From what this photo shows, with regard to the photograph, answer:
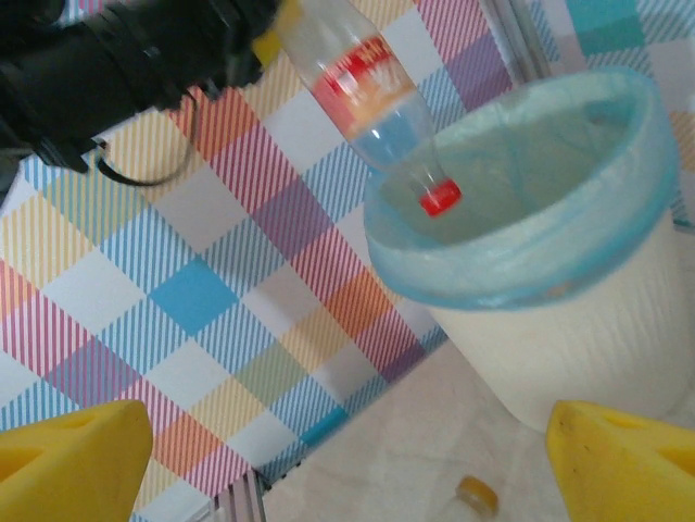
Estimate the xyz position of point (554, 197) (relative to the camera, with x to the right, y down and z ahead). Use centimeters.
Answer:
(24.5, -7.5, 49.1)

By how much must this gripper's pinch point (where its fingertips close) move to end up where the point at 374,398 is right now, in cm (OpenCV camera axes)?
(5.4, 20.2, 65.1)

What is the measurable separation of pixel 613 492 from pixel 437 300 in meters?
0.278

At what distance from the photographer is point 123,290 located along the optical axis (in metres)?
0.559

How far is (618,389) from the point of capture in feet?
1.257

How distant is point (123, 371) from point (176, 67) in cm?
48.2

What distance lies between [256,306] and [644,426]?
1.896 feet

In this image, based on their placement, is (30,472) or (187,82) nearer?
(30,472)

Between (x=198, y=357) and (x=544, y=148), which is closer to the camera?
(x=544, y=148)

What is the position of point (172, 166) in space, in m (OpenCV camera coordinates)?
(-0.213, -0.119, 0.531)

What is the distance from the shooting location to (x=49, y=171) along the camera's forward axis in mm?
491

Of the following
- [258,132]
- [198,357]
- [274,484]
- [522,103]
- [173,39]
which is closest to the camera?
[173,39]

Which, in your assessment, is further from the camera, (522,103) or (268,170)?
(268,170)

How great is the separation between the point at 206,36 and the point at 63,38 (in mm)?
74

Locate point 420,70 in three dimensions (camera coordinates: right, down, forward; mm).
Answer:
(110, -271, 598)

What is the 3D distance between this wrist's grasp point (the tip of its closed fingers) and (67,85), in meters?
0.230

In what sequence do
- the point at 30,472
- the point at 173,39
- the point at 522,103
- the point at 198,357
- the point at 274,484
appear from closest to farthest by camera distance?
the point at 30,472 → the point at 173,39 → the point at 522,103 → the point at 198,357 → the point at 274,484

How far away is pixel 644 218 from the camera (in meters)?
0.295

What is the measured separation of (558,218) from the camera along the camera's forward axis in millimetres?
281

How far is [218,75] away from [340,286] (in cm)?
42.1

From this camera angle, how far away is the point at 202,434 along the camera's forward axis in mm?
659

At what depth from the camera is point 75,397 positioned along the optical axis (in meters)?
0.581

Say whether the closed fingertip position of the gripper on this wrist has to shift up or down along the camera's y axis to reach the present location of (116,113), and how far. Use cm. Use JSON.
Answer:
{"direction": "up", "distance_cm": 11.9}

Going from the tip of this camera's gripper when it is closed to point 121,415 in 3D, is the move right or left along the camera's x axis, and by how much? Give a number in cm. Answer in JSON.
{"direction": "left", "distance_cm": 4.5}

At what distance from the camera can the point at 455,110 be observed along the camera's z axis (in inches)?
24.96

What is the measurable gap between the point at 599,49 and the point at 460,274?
432mm

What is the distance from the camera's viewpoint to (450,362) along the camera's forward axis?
0.639 meters
